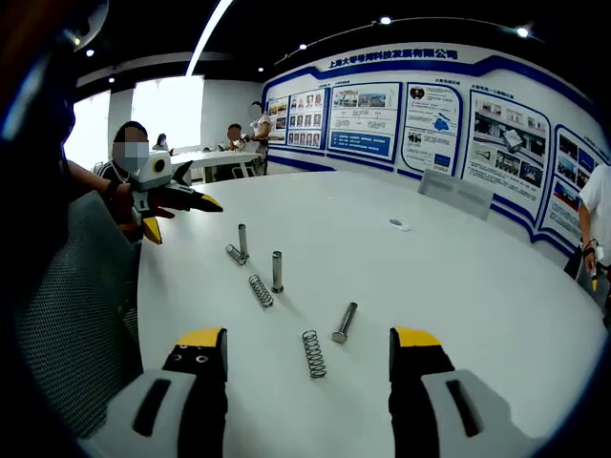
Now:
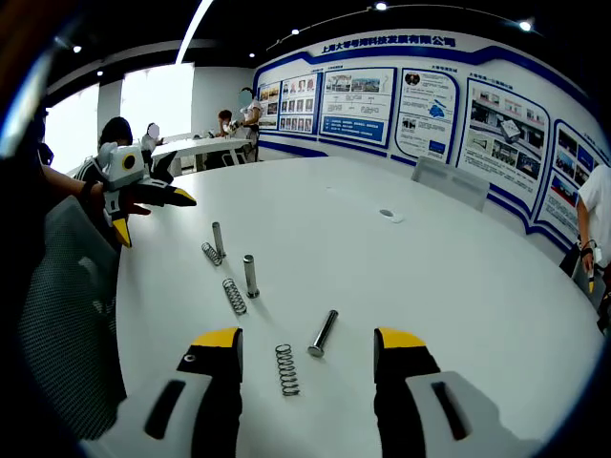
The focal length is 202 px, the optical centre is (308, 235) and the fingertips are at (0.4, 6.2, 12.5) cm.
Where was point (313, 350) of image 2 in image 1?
[338, 336]
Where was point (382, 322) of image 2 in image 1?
[398, 320]
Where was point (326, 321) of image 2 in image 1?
[349, 310]
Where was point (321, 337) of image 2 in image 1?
[345, 324]
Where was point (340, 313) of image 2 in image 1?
[358, 305]
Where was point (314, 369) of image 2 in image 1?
[338, 355]
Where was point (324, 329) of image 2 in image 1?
[348, 317]
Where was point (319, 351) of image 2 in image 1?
[343, 336]
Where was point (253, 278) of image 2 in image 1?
[279, 273]
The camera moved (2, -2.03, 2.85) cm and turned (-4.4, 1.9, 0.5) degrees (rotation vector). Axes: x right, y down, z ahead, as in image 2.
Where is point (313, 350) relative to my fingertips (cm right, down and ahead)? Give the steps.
In image 1: (338, 336)
Lens distortion: too large to triangulate
Estimated depth ≈ 17.4 cm
Right of the camera ≈ 0.5 cm
Down from the camera ≈ 11.2 cm
From the fingertips = (right, down, depth) - fingertips = (0.5, 11.2, 17.4) - (0.4, 6.2, 12.5) = (0.1, 5.0, 4.9) cm
Between the fingers? no
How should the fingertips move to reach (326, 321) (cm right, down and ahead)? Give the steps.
In image 1: (349, 310)
Lens distortion: small
With the camera's turn undone = (349, 310) rotated by (4.4, -1.9, -0.5) degrees = (342, 292)
Parallax in y = 292 - 321 = -29 px
Pixels from centre = 292 - 235 = 57 px
Depth = (focal length × move down - pixels from centre × move ahead) / parallax = (202 × (-2.03) - 57 × 2.85) / (-29) = (-410.06 - 162.45) / (-29) = -572.51 / (-29) = 19.7 cm
Right of the camera ≈ 1.9 cm
Down from the camera ≈ 8.9 cm
From the fingertips = (right, down, depth) - fingertips = (1.9, 8.9, 19.7) - (0.4, 6.2, 12.5) = (1.5, 2.7, 7.2) cm
Between the fingers? no
